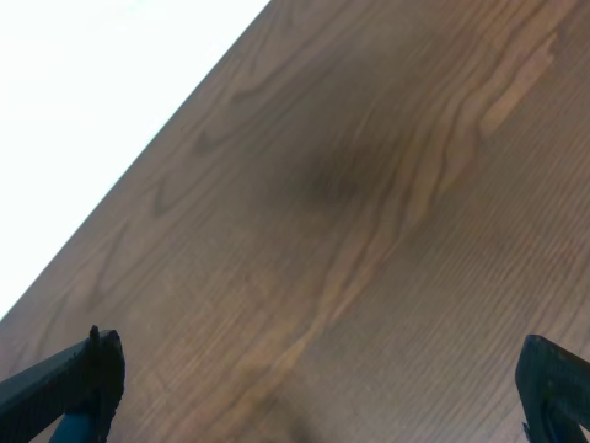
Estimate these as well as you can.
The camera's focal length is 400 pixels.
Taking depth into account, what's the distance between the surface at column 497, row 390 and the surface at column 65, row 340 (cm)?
approximately 47.7 centimeters

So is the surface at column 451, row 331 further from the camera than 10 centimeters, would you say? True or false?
true

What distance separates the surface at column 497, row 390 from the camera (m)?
approximately 0.296 meters

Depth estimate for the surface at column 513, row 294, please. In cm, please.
approximately 31.1 centimeters

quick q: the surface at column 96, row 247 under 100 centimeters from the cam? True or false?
true

